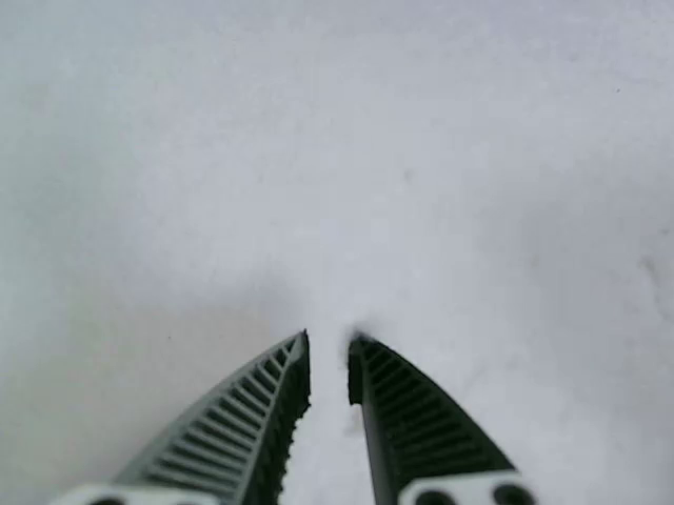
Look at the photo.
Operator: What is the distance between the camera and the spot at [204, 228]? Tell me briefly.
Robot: Relative to the camera, the spot at [204, 228] sits at a depth of 17.1 cm.
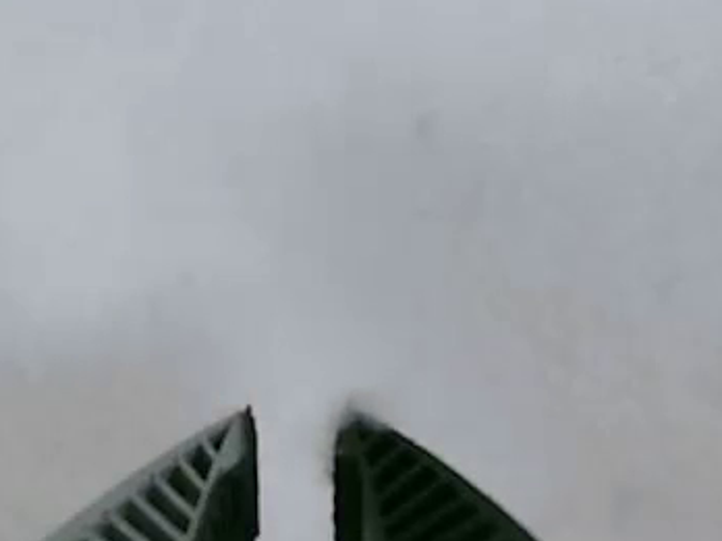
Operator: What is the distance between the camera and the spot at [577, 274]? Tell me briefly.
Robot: Relative to the camera, the spot at [577, 274] sits at a depth of 17.9 cm.
